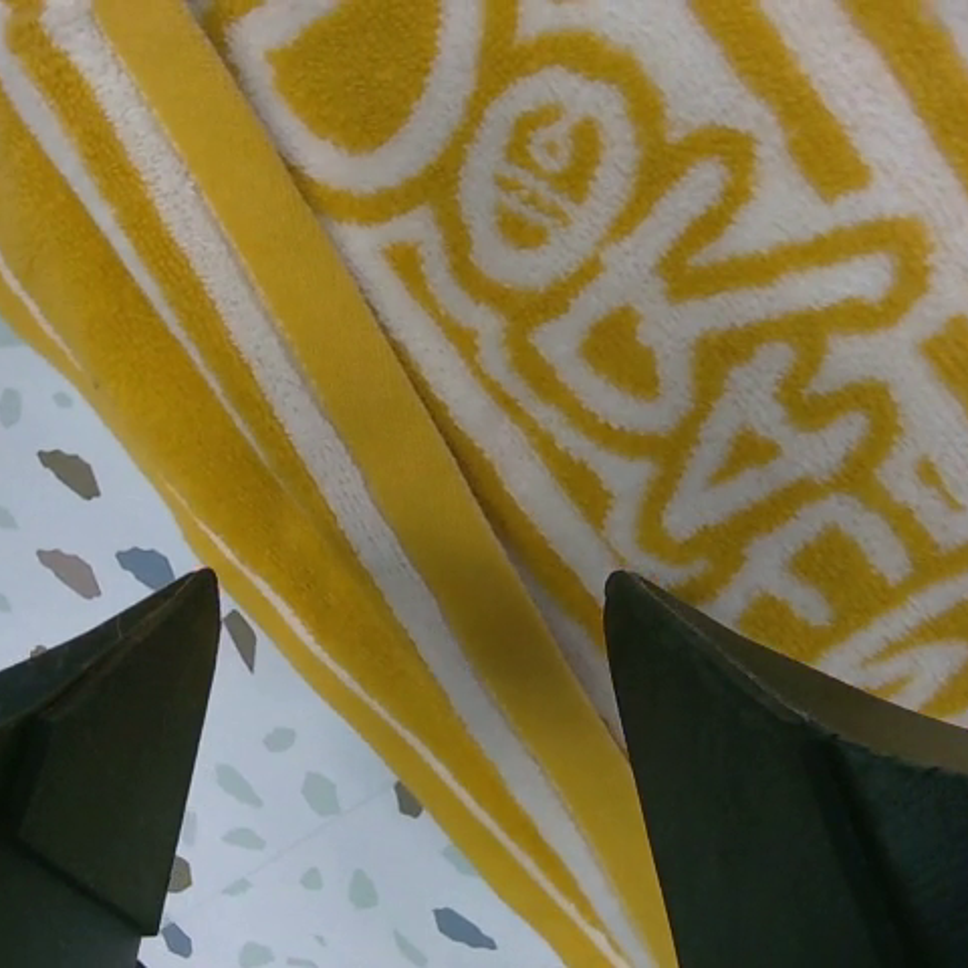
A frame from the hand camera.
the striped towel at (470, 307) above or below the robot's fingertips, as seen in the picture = above
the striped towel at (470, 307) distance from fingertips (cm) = 5.4
